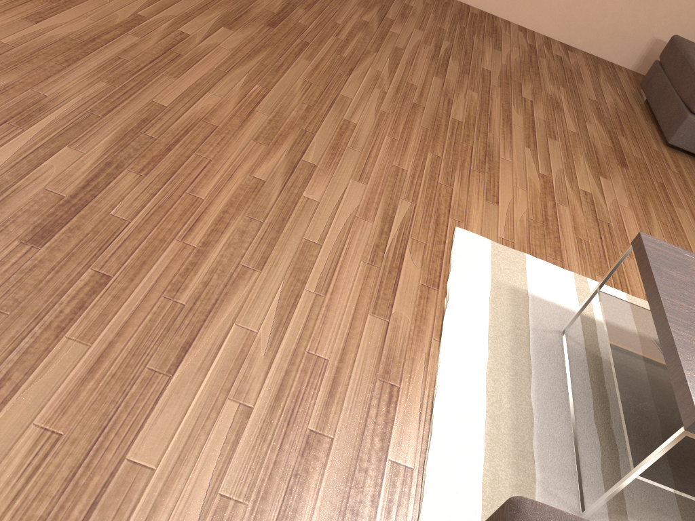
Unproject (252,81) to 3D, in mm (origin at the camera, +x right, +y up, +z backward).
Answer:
(-530, 1004, -3367)

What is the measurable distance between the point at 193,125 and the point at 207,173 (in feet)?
1.24

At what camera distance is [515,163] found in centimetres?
362

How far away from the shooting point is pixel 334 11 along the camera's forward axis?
4647 millimetres

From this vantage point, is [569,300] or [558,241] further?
[558,241]

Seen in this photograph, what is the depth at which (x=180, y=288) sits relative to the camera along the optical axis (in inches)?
81.2

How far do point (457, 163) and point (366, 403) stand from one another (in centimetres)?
184

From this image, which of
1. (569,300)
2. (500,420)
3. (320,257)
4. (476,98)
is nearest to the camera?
(500,420)

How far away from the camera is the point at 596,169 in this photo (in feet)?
12.8

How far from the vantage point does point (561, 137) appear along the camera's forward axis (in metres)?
4.15

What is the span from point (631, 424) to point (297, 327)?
3.63ft

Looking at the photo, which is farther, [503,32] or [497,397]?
[503,32]

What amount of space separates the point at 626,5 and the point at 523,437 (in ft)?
17.1

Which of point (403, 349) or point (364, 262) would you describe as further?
point (364, 262)

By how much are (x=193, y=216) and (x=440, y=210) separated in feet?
3.99

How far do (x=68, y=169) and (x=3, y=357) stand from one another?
922 mm

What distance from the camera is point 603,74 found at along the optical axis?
563 centimetres

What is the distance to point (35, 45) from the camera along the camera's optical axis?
294cm

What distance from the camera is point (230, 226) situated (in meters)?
2.39

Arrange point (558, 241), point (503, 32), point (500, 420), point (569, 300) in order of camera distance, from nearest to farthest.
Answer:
1. point (500, 420)
2. point (569, 300)
3. point (558, 241)
4. point (503, 32)

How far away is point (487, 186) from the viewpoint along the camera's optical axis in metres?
3.29

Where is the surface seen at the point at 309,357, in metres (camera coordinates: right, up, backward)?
(-0.13, -0.33, -2.01)

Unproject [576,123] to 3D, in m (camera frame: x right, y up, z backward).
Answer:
(1.69, 1.01, -4.44)
